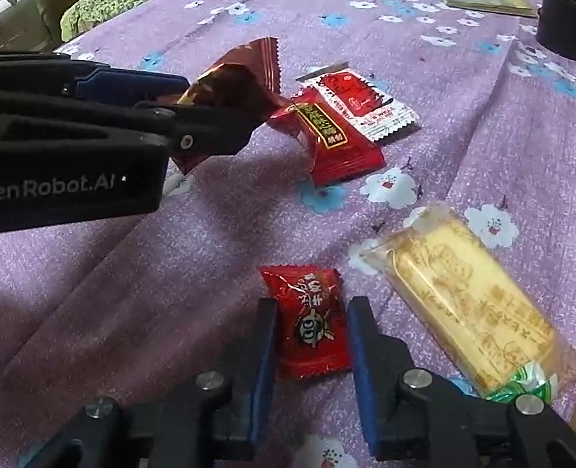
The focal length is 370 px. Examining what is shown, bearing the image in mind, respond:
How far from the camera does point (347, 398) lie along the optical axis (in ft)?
0.364

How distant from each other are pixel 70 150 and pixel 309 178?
121 millimetres

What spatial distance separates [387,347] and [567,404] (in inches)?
3.07

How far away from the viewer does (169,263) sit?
0.502ft

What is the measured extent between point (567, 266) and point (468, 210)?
0.173 feet

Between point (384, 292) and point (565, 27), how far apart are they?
28.8cm

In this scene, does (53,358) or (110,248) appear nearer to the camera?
(53,358)

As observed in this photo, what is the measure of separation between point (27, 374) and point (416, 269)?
0.557 feet

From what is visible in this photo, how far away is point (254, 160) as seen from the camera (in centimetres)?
18.4

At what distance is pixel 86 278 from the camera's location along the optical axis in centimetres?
15.2

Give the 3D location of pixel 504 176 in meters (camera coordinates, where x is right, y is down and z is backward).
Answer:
(0.104, -0.027, -0.155)

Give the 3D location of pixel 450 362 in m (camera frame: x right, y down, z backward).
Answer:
(0.055, 0.045, -0.112)

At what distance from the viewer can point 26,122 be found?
0.065m

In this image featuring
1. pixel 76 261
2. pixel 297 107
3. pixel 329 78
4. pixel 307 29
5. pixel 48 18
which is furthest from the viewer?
pixel 48 18

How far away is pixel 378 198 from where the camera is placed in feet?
0.514

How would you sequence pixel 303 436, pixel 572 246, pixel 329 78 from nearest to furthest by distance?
pixel 303 436
pixel 572 246
pixel 329 78

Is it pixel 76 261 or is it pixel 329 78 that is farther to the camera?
pixel 329 78

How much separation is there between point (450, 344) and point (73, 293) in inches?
6.20

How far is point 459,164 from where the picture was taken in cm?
16.3

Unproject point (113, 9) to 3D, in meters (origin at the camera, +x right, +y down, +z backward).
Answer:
(-0.901, -1.101, -1.447)

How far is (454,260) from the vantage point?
0.411 feet

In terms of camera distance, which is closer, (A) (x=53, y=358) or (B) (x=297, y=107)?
(A) (x=53, y=358)

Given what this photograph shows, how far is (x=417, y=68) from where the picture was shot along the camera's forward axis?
0.216 meters
